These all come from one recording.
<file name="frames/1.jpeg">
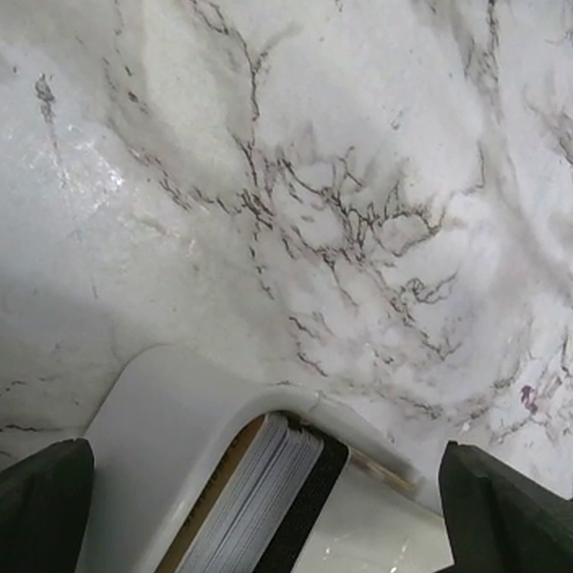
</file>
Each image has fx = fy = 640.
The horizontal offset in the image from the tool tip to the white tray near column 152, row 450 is 0.026 m left.
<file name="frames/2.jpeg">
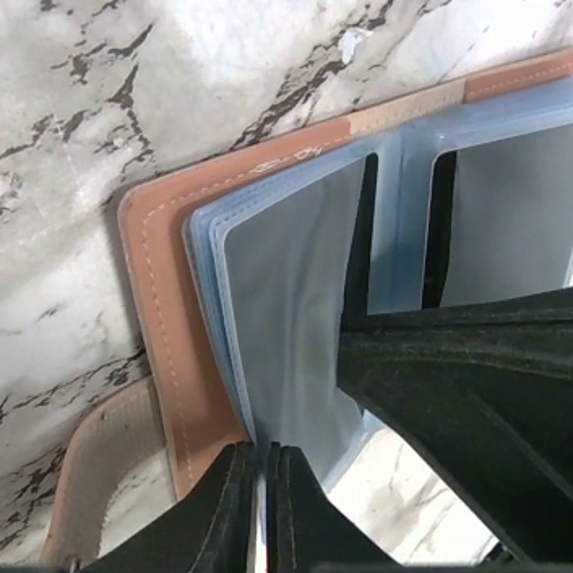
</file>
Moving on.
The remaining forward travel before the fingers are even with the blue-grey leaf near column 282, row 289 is 0.025 m.
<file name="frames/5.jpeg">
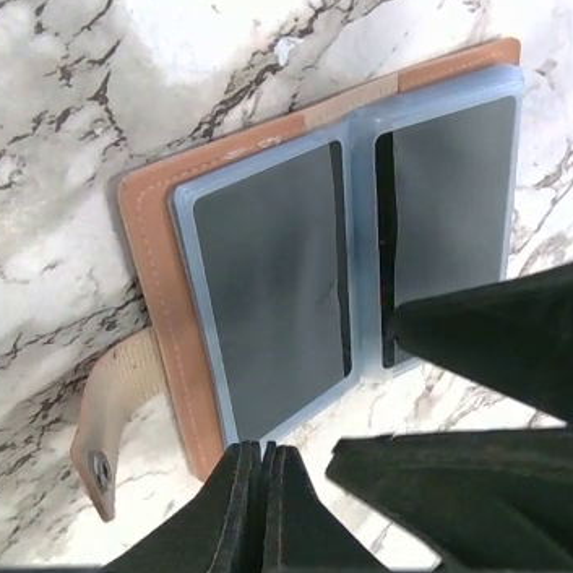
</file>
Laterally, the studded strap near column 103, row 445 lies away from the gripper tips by 0.039 m left.
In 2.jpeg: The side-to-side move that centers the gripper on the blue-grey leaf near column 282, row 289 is 0.004 m right.
